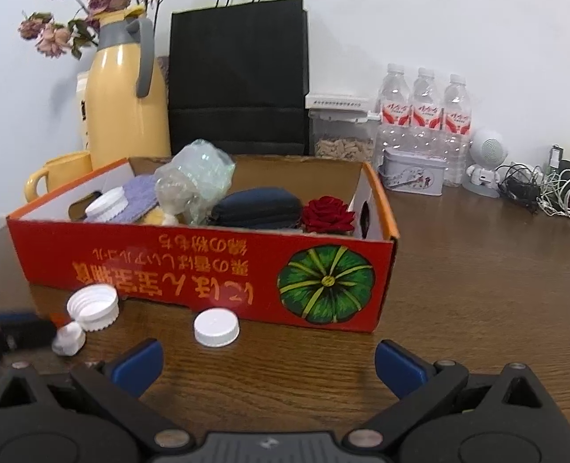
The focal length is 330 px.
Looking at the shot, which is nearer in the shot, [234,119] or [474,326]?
[474,326]

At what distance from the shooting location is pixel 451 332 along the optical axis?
21.0 centimetres

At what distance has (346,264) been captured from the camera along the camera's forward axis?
0.188 m

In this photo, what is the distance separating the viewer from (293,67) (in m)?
0.493

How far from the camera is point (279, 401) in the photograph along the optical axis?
0.521 feet

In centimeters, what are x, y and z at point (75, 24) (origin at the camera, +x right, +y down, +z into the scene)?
(-40.9, -43.4, 46.5)

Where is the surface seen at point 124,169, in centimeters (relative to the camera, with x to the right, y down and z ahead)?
(-21.9, -8.9, 41.0)

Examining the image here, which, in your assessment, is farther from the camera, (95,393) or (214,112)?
(214,112)

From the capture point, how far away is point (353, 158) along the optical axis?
52.3 cm

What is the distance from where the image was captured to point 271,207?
237 millimetres

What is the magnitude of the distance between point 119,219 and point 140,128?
265 mm

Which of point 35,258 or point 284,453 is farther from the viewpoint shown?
point 35,258

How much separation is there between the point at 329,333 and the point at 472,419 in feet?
0.527

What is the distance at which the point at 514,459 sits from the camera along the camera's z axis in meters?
0.038

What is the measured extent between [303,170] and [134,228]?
241mm

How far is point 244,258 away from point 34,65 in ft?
3.174

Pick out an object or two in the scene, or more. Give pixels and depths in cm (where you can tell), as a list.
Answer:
- dark zip case (256, 207): 23.6 cm
- crumpled clear bag (195, 180)
- red rose (329, 214): 33.0 cm

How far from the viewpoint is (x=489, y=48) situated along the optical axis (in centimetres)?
50.3
